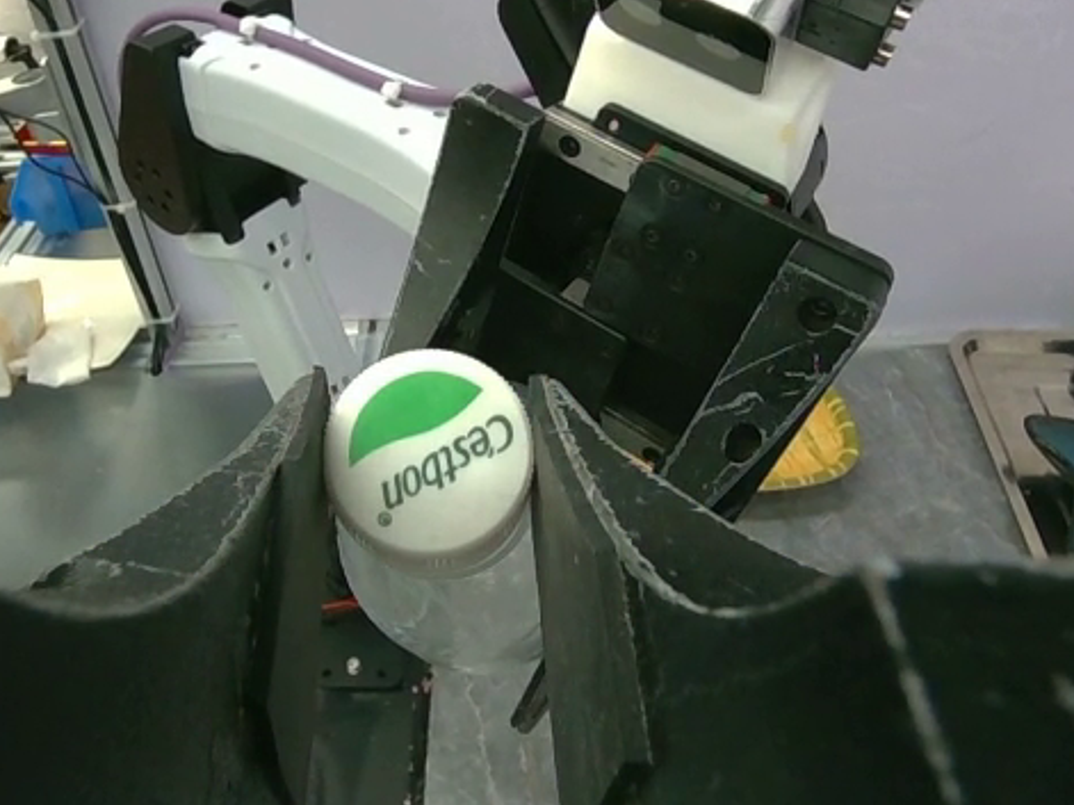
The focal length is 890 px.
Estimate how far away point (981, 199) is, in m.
0.836
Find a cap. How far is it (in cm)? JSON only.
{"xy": [427, 459], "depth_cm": 13.1}
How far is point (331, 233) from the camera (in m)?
0.890
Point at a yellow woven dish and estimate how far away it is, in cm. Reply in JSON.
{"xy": [822, 452], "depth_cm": 73.8}
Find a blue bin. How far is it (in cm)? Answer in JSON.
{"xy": [46, 201], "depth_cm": 111.5}
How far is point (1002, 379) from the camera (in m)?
0.813
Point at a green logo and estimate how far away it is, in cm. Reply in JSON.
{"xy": [420, 402], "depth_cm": 13.4}
